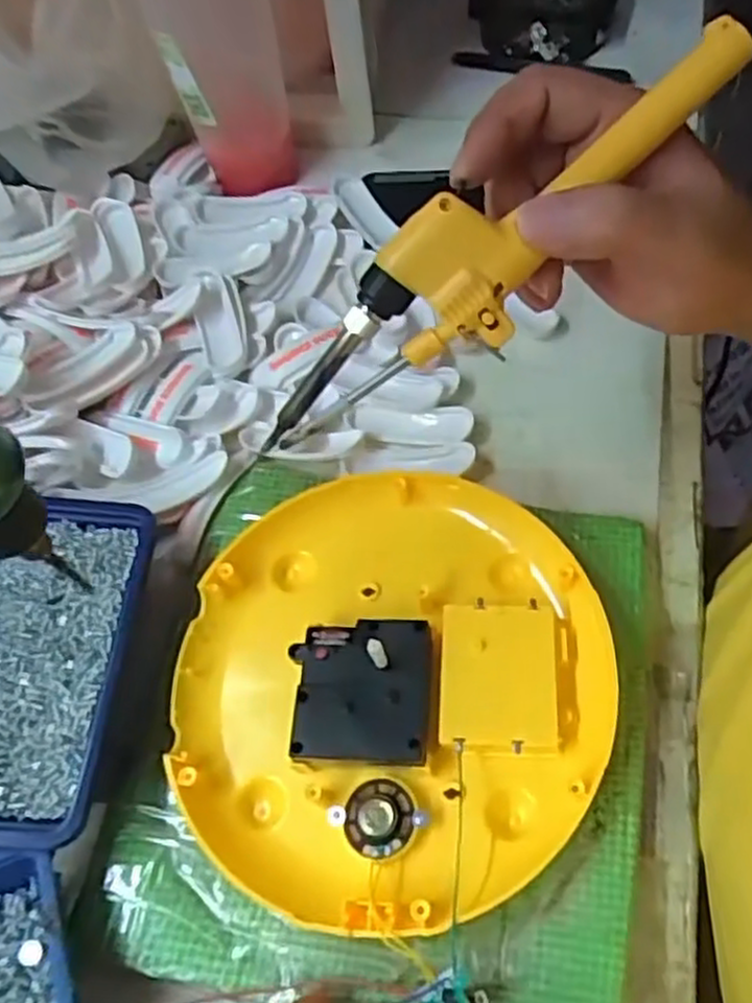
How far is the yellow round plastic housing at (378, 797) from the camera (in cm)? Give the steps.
Opposite edges: (390, 471), (390, 938)
Actual size ≈ 20.4 cm
Size in the image = 938 − 471 = 467 px
Focal length ≈ 780 px
Distance = focal length × actual size ÷ size in the image = 780 × 20.4 ÷ 467 = 34.1 cm
